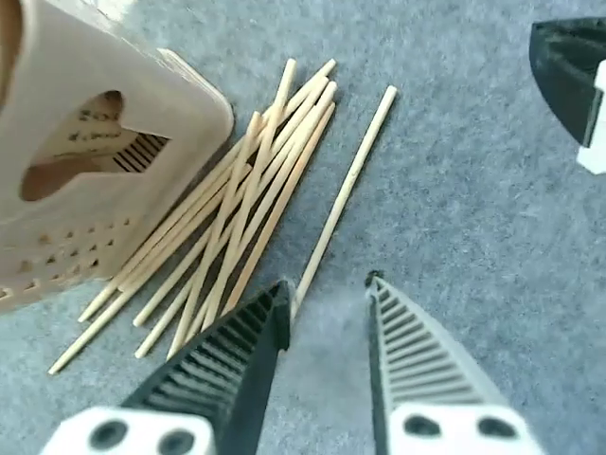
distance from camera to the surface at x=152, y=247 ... 26 centimeters
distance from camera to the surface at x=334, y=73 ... 24 centimeters
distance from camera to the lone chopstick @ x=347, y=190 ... 24 centimeters
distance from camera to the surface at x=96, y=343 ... 28 centimeters
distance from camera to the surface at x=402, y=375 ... 9 centimeters
